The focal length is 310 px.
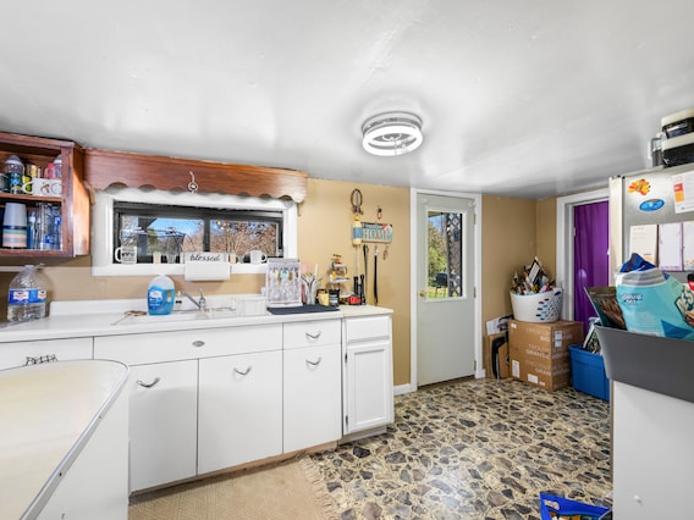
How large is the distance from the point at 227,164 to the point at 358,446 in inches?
92.2

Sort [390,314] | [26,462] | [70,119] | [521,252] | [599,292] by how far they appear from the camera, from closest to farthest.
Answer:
[26,462] < [599,292] < [70,119] < [390,314] < [521,252]

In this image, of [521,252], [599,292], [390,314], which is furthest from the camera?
[521,252]

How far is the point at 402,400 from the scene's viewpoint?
2946mm

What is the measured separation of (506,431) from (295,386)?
1.70 meters

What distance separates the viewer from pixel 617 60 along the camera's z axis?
1.23 m

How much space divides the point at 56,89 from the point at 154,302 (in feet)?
4.04

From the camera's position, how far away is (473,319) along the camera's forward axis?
3546 mm

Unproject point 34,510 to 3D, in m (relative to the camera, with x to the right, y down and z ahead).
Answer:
(-0.50, 0.40, 0.49)

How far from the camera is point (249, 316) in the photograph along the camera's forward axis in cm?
199

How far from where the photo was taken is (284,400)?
2.02 m

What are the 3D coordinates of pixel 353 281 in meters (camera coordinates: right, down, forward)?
(0.06, 0.20, 2.93)

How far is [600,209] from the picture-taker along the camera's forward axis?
3.32 m

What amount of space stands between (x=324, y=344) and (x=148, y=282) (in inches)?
54.6

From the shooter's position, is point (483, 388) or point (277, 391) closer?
point (277, 391)

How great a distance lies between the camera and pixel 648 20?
3.36 feet

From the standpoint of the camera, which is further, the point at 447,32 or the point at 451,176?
the point at 451,176

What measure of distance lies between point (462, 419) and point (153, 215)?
298 centimetres

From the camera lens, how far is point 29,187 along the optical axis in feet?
5.99

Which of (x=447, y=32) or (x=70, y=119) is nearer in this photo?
(x=447, y=32)

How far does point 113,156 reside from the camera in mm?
2091

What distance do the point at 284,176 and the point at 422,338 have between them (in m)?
2.12

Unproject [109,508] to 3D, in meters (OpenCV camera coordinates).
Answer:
(-0.65, 0.68, 0.83)
